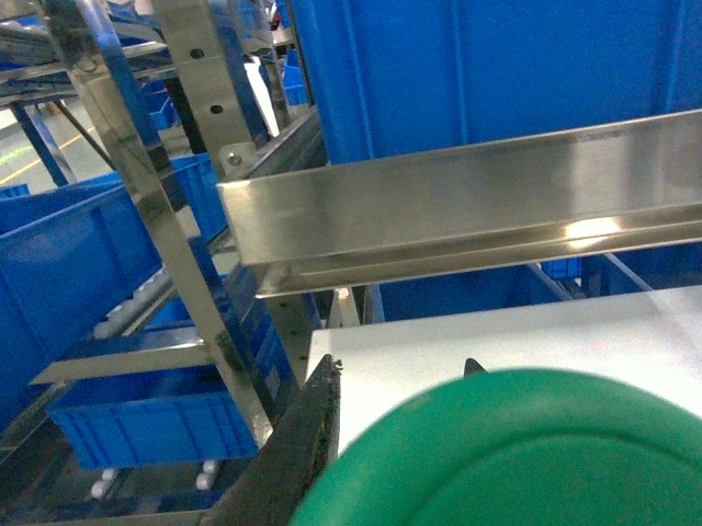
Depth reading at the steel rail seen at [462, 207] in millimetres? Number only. 327
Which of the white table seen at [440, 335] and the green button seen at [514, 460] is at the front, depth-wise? green button
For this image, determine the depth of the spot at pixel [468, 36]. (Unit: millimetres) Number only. 286
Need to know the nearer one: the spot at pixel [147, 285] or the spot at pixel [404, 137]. spot at pixel [404, 137]
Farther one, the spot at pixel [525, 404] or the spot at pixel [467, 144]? spot at pixel [467, 144]
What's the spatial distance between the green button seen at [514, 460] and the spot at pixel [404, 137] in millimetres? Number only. 292
